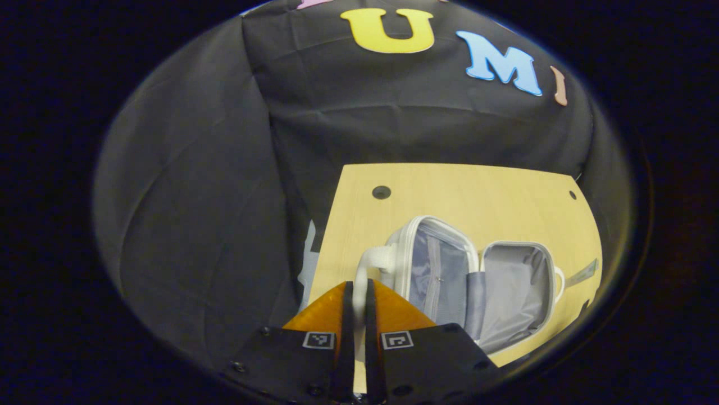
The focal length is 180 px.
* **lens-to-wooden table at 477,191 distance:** 0.549 m
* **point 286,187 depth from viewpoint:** 1.070 m
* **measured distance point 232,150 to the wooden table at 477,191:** 1.003 m
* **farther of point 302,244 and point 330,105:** point 302,244
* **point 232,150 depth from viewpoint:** 0.599 m
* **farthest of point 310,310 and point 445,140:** point 445,140
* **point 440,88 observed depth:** 0.551 m
